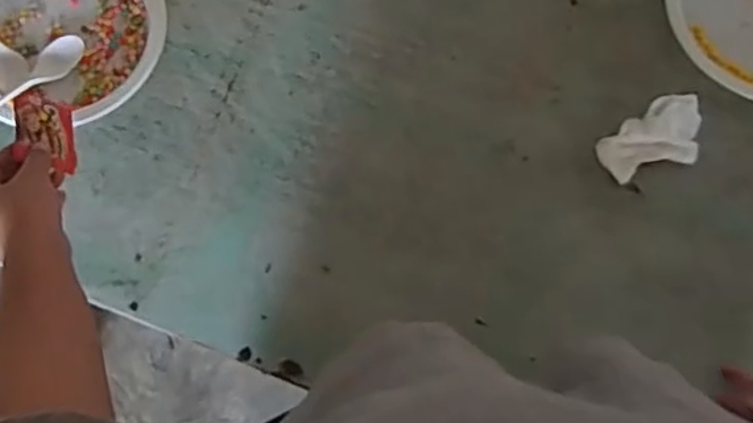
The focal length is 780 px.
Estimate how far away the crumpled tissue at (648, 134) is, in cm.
70.9
